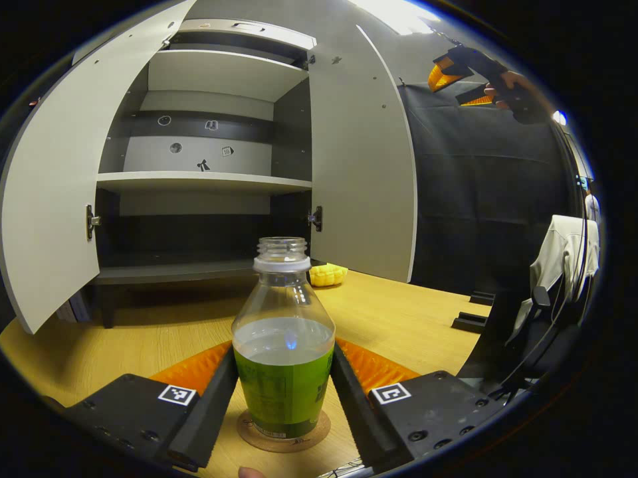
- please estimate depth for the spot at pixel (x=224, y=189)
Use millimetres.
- 476 millimeters
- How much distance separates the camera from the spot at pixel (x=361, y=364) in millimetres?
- 102 millimeters
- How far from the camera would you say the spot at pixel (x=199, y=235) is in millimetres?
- 553 millimeters
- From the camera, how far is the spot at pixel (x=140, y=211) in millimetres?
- 432 millimeters
